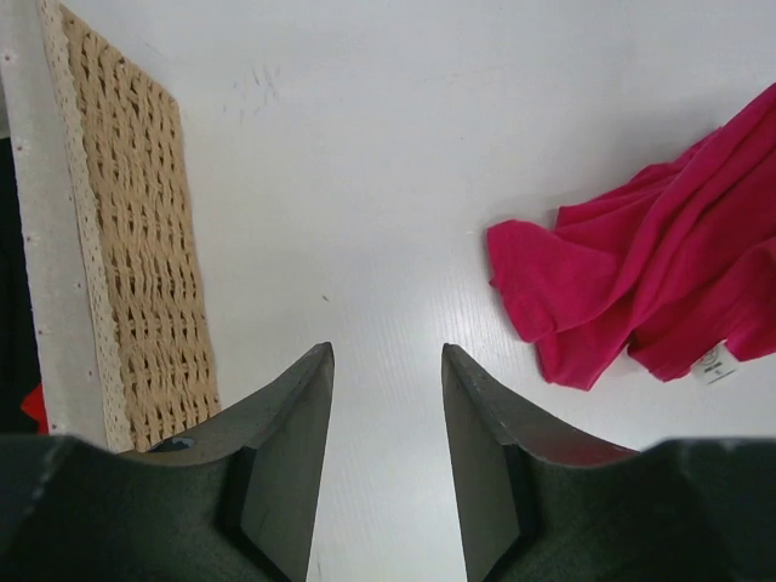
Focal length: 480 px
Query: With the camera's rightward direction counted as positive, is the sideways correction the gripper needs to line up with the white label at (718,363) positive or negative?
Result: positive
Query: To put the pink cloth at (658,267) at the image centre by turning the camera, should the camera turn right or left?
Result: right
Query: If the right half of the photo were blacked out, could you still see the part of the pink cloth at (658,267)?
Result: no
